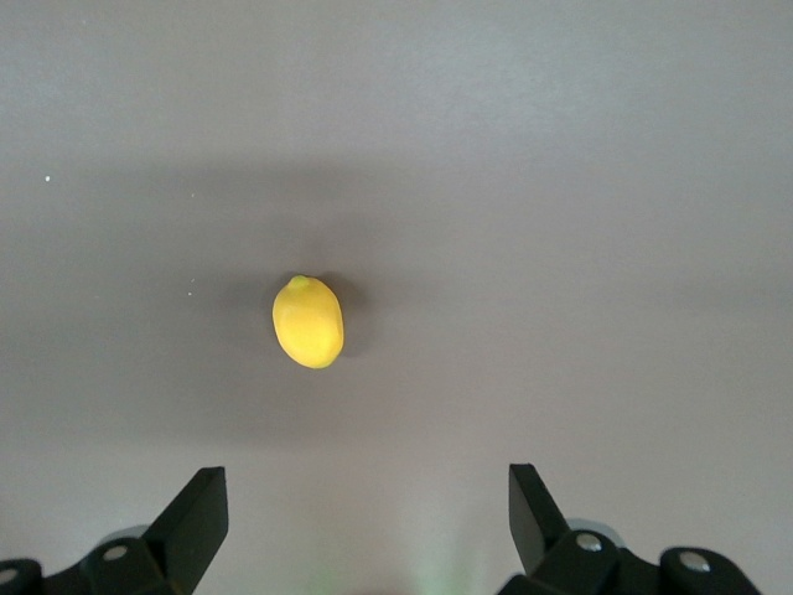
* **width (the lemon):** 6.1 centimetres
